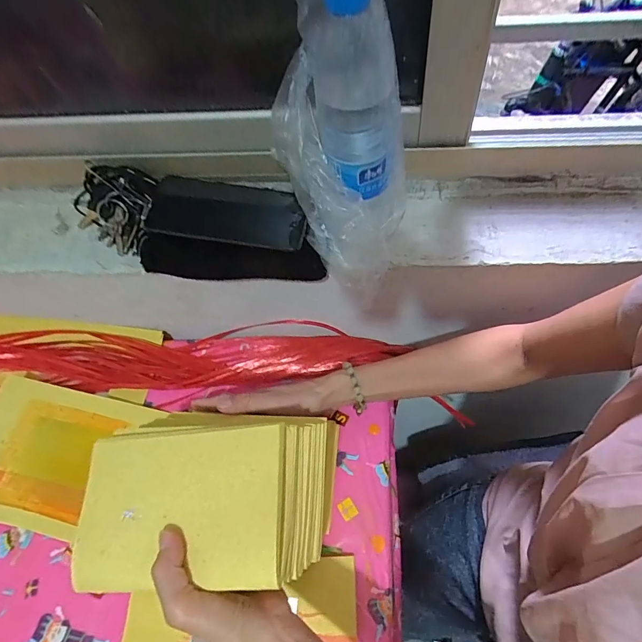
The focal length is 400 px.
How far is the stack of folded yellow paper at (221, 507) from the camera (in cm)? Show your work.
Opposite edges: (81, 506), (331, 506)
Physical span: about 20.7 cm
Span in the image = 331 - 81 = 250 px
Depth = focal length * physical span / span in the image = 400 * 20.7 / 250 = 33.1 cm
